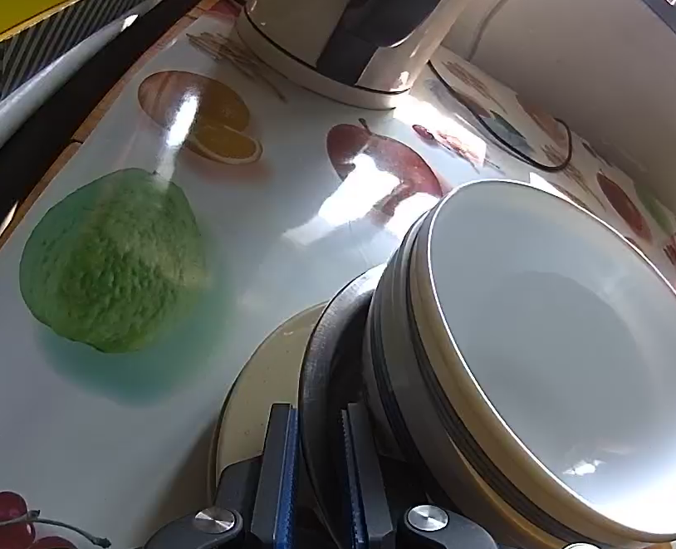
**Which of these two is further from the camera: the spot at [624, 100], the glossy white table near [2, 398]?**
the spot at [624, 100]

**From the camera's point of view, is the spot at [203, 5] or the spot at [675, 284] farther away?**
the spot at [675, 284]

**i need the depth for the spot at [148, 473]
Give it in centimetres. Roughly is fine.**
roughly 15 cm

